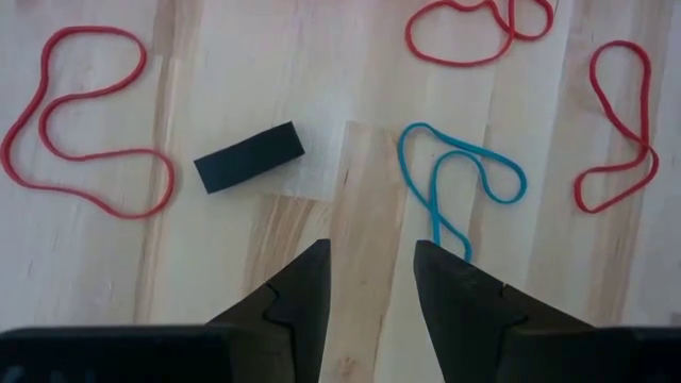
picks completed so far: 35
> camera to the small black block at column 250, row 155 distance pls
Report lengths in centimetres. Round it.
18 cm
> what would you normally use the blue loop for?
Holding or bundling things together
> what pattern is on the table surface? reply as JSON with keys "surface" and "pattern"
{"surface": "table", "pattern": "wood grain"}
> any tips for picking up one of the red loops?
Pinch one strand gently and lift slowly
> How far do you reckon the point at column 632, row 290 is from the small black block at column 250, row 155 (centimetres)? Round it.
27 cm
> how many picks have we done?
35 picks
